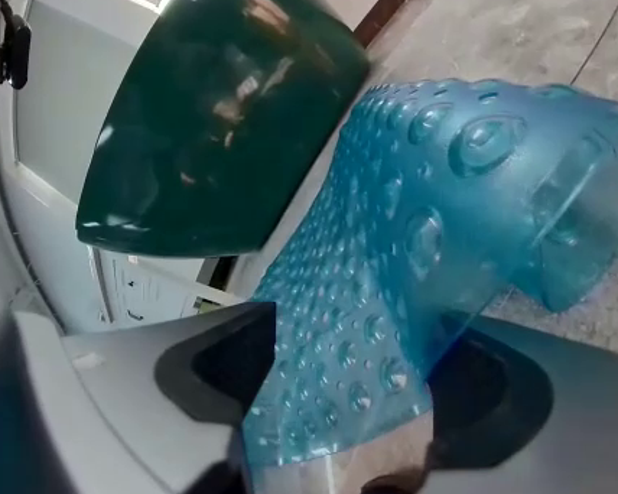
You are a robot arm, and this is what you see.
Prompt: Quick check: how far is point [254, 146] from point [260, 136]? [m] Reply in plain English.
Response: A string stretched from point [254, 146] to point [260, 136] would measure 0.030 meters.

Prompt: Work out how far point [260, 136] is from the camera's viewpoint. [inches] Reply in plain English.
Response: From the lens, point [260, 136] is about 20.1 inches away.

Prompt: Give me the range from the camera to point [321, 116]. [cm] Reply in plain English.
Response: From where the picture was taken, point [321, 116] is about 50.9 centimeters away.

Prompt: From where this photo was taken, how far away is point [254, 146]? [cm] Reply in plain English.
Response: Relative to the camera, point [254, 146] sits at a depth of 52.2 centimeters.

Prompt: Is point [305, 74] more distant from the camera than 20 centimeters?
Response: yes

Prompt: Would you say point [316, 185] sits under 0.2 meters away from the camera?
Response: no

